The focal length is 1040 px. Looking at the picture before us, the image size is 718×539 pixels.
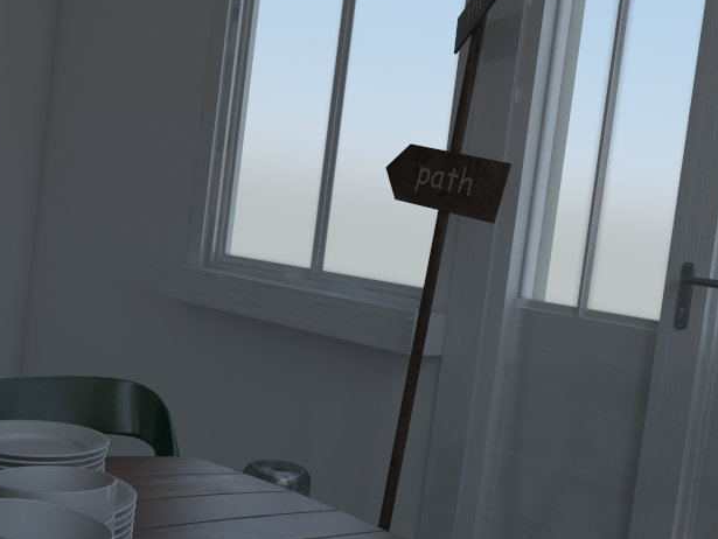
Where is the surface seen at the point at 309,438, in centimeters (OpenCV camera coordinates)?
(-18, 61, 372)

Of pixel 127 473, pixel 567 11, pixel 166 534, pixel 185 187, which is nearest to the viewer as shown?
pixel 166 534

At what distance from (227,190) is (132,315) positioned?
80cm

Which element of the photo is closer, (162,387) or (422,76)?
(422,76)

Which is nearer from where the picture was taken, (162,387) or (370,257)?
(370,257)

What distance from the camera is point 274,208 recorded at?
4.05 m

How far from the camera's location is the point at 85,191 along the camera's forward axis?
16.5 ft

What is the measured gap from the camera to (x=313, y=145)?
391cm

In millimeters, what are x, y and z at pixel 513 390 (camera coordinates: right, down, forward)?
(469, 368, 3132)

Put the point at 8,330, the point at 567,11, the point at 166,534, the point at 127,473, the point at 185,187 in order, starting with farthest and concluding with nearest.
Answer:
the point at 8,330
the point at 185,187
the point at 567,11
the point at 127,473
the point at 166,534

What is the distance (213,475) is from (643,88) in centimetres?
164

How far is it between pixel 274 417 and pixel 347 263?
0.65 metres

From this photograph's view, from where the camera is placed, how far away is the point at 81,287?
4.99 metres

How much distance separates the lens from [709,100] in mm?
2664

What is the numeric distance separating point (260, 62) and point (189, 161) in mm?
538

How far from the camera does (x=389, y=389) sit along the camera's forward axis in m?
3.45

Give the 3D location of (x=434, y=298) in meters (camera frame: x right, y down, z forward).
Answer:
(0.24, 0.09, 3.31)

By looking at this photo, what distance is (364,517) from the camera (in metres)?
3.50

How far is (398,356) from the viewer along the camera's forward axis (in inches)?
135

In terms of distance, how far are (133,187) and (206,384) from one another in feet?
3.45

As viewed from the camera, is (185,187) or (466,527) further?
(185,187)

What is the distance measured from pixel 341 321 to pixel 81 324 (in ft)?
6.65

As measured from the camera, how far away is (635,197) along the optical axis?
289 centimetres
